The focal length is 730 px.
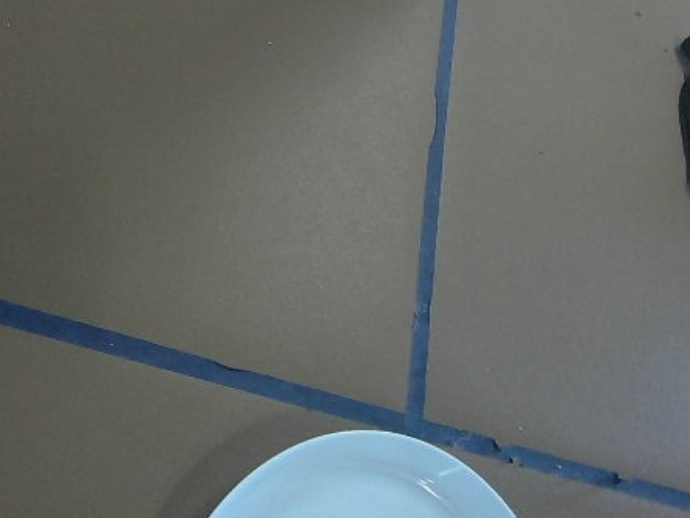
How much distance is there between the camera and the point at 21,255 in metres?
0.30

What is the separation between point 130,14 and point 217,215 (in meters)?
0.12

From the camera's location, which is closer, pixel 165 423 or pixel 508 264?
pixel 165 423

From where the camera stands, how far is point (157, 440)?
30.6 cm

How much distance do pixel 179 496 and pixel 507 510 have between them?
0.15 meters

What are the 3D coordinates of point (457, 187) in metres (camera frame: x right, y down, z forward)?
(0.064, -0.041, 0.423)

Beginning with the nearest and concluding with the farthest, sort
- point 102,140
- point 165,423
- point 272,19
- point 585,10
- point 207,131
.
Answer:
point 165,423 → point 102,140 → point 207,131 → point 272,19 → point 585,10

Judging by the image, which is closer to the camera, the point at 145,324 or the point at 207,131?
the point at 145,324

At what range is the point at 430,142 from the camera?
42.5 cm

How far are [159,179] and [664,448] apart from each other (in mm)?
318

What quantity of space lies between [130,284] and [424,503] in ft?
0.55

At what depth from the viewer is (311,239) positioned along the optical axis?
369 millimetres

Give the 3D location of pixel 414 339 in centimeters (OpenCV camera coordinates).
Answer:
(3.5, 4.1, 37.9)

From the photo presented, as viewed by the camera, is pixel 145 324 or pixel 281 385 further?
pixel 281 385

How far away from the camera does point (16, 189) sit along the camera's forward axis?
308 millimetres

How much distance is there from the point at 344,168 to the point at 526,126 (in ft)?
0.46

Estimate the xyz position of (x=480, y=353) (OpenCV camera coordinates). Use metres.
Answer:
(0.071, 0.050, 0.396)

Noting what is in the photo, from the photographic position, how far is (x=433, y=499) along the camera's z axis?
13.78 inches

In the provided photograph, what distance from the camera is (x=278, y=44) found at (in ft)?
1.30

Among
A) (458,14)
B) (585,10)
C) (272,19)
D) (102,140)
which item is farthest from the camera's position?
(585,10)

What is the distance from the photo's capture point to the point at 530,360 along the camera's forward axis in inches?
16.12

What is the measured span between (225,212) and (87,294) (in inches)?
3.05

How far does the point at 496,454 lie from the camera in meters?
0.38
